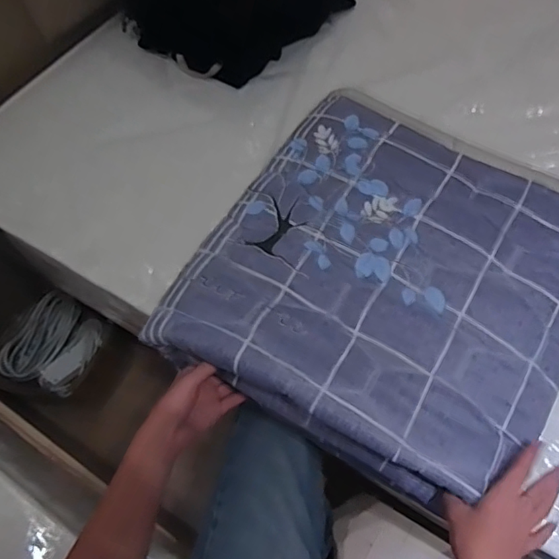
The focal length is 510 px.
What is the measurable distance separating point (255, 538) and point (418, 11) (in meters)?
0.98

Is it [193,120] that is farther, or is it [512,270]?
[193,120]

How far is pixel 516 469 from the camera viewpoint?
47.6cm

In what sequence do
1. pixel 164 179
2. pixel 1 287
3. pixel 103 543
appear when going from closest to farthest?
pixel 103 543, pixel 164 179, pixel 1 287

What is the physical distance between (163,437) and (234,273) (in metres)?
0.20

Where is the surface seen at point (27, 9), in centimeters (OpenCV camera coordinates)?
(-49.6, -53.4, 111.4)

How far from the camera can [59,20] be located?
1.18 m

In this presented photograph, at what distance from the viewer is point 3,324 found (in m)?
1.29

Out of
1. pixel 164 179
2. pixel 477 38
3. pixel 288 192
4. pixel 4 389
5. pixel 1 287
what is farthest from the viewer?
pixel 1 287

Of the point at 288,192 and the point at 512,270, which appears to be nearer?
the point at 512,270

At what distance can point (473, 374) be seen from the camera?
0.54m

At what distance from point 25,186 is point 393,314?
2.062 ft

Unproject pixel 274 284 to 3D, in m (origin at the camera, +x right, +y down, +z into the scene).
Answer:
(-0.003, 0.007, 0.593)

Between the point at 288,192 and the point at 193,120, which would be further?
the point at 193,120

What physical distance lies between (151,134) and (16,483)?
58.6 centimetres

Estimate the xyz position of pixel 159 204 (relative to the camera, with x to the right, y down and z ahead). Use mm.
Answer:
(-189, -117, 852)

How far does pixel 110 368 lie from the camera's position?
1191 mm

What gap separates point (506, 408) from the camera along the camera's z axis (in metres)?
0.52

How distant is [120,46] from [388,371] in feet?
2.74

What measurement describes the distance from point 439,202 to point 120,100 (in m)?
0.64

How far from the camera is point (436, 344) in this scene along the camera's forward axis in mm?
544

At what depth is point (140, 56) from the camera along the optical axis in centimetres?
102.2

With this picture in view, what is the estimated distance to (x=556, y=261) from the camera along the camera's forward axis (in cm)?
58.7
